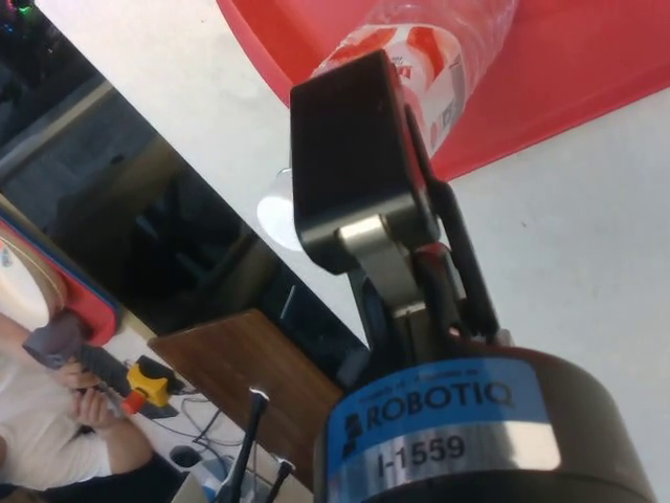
Is point (568, 334) further back in the scene than point (72, 300)?
[1] Yes [2] No
Answer:
2
depth of point (171, 395) relative to point (429, 34), how much more
[1] 102 cm [2] 56 cm
Answer:
1
What distance is point (41, 468) from the camera at?
[1] 164 cm [2] 260 cm [3] 410 cm
Answer:
1
Distance from camera: which is greater, point (292, 376) or point (246, 77)?
[1] point (246, 77) [2] point (292, 376)
Answer:
2
